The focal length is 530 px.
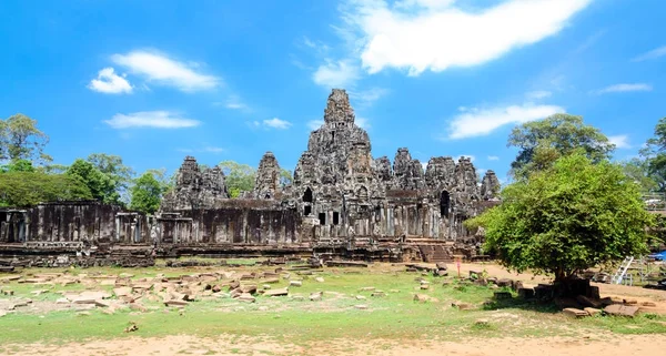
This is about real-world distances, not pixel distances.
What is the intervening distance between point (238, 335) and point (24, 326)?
4741 mm

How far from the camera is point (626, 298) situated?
582 inches

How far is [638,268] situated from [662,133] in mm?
42062

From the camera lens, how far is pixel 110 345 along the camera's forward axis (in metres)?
9.20

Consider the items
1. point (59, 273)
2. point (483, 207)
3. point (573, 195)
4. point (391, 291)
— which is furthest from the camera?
point (483, 207)

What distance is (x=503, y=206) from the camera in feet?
50.4

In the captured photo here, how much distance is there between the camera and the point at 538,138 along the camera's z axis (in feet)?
190

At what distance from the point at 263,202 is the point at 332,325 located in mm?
36933

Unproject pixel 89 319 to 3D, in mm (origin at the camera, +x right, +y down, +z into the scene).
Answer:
(-5433, 3168, 11805)

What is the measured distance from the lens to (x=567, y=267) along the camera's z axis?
12.8 meters

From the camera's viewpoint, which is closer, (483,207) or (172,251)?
(172,251)

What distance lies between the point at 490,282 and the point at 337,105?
4035cm

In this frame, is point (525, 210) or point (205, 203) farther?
point (205, 203)

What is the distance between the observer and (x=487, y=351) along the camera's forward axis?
892 centimetres

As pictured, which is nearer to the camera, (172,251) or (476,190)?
(172,251)

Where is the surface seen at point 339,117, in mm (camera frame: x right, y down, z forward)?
(652, -6516, 56500)

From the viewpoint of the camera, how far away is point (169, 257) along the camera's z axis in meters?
31.6

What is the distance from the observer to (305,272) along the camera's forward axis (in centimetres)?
2450

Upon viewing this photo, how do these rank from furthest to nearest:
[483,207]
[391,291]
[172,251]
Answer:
[483,207] > [172,251] > [391,291]

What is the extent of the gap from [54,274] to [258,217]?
1371cm

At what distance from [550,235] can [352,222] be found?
82.4 feet

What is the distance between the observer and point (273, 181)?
2165 inches

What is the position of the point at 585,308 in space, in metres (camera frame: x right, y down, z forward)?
(5.64, 2.93, 11.83)
